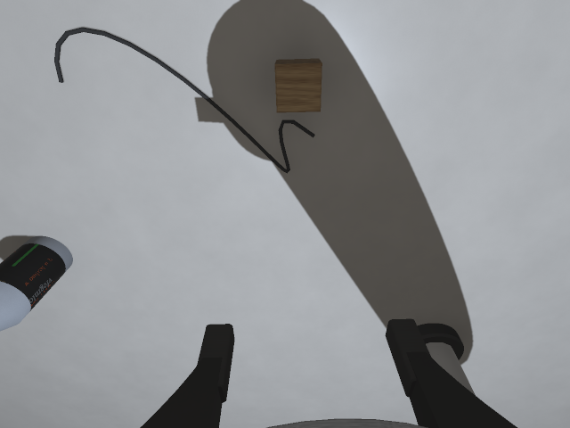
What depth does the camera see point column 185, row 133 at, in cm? 30.5 cm
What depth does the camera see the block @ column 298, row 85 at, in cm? 24.6 cm
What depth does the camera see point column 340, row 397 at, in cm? 54.5 cm
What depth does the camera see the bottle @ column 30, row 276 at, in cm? 33.2 cm
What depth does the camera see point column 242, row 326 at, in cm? 45.2 cm
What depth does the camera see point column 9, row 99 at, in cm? 29.1 cm
